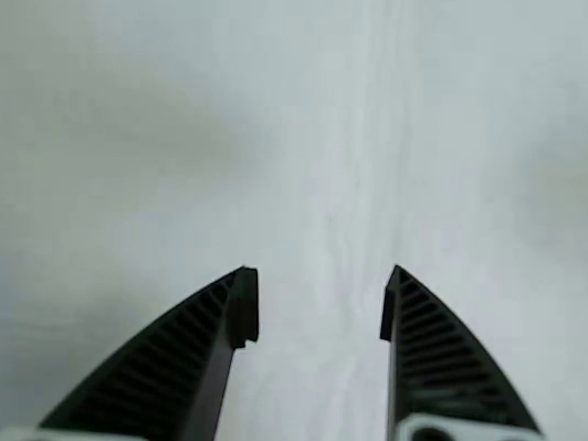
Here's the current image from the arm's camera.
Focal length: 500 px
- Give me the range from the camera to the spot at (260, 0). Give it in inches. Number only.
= 7.1
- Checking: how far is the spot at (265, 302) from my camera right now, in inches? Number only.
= 7.8
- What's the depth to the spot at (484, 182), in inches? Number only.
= 7.3
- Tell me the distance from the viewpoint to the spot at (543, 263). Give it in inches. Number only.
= 7.4
